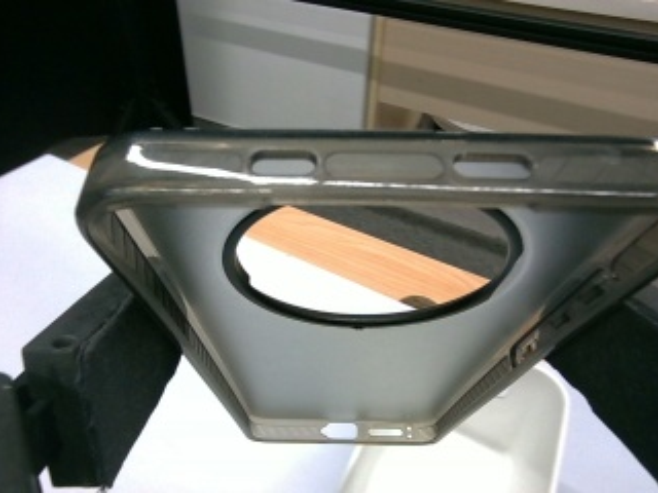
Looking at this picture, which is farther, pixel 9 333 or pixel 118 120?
pixel 118 120

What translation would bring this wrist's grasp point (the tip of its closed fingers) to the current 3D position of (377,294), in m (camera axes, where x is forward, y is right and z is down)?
(0.328, 0.040, 0.041)

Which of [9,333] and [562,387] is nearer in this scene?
[562,387]

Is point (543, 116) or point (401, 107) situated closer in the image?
point (543, 116)

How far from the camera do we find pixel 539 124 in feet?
4.246

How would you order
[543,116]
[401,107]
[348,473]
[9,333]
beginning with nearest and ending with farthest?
[348,473] → [9,333] → [543,116] → [401,107]

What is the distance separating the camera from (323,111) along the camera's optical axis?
157.4cm

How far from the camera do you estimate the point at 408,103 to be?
145.4 cm

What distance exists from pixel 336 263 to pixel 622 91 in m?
1.072

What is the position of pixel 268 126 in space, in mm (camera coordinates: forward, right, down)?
(1715, -233, -463)

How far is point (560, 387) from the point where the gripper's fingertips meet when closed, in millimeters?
211

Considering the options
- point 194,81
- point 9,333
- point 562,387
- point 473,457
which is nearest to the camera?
point 562,387

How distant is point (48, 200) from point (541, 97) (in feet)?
4.054

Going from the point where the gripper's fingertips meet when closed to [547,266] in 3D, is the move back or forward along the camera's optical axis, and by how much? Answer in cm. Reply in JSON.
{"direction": "back", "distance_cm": 4.8}

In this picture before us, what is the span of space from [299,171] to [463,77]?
1.427 m

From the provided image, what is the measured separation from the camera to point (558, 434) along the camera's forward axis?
0.248m

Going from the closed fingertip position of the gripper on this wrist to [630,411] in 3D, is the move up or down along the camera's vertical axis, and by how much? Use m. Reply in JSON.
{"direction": "down", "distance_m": 0.022}

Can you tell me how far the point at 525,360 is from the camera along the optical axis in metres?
0.090

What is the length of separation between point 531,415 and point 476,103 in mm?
1230

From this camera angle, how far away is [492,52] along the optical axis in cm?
125.2

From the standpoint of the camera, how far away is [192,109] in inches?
71.72

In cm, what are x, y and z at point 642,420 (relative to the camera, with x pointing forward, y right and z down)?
(7.3, 5.1, 2.8)

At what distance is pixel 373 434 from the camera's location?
16.8 cm

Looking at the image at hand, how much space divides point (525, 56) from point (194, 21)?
111.6 centimetres

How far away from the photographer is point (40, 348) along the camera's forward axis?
6.2 cm

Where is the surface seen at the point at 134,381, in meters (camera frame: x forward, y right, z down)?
(0.078, -0.034, 0.024)

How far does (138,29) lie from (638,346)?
5.430ft
